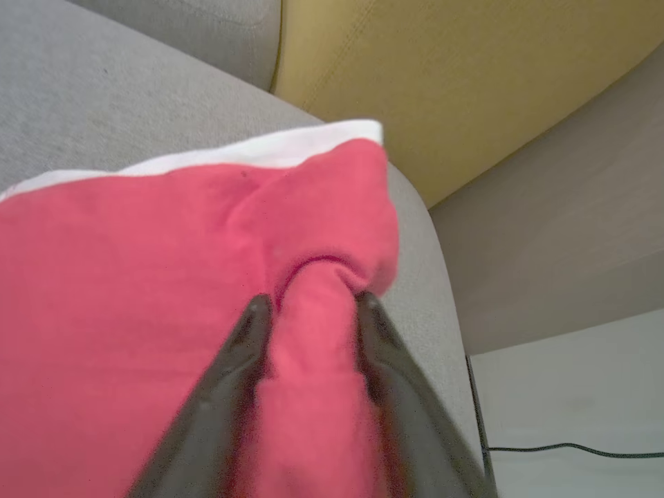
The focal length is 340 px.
1. Which has the lower depth value, the point at (28,97) or the point at (575,420)?
The point at (28,97)
2. depth from camera for the point at (215,57)
38.6 cm
3. Report the depth difference of the point at (618,139) with respect to the point at (106,32).
17.6 cm
